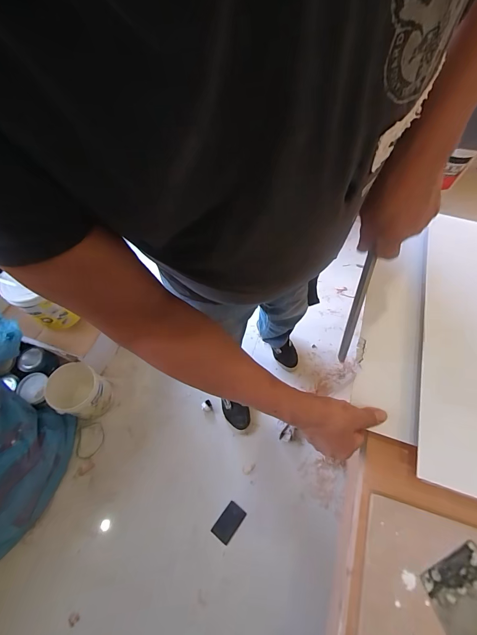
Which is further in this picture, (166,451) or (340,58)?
(166,451)

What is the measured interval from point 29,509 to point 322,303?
54.04 inches

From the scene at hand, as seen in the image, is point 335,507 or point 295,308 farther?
point 335,507

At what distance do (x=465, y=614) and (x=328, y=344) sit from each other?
1.058 m

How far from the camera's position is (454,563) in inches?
13.60

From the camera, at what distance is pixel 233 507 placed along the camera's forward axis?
1051mm

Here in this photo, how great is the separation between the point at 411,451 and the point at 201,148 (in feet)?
1.496

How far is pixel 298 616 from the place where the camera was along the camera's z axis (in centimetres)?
92.1

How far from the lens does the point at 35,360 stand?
4.139 ft

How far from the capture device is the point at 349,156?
21.9 centimetres

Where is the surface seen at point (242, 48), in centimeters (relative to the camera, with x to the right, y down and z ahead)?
(0.2, -13.5, 14.9)

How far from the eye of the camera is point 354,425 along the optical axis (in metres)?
0.379

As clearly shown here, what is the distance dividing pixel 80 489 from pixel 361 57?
1348 mm

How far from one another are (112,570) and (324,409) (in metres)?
1.054

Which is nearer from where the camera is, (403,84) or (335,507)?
(403,84)

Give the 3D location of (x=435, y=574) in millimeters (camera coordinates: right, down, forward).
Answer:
(226, 296, 342)

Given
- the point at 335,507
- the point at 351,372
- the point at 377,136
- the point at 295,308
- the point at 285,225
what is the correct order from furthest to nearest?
1. the point at 351,372
2. the point at 335,507
3. the point at 295,308
4. the point at 285,225
5. the point at 377,136

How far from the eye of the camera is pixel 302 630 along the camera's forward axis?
0.895m

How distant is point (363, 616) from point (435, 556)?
108 millimetres

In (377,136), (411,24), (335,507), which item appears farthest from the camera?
(335,507)

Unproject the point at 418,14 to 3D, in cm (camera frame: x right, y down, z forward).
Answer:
(9.5, -16.0, 15.6)

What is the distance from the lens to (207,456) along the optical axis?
1127 millimetres

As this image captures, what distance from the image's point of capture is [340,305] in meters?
1.412
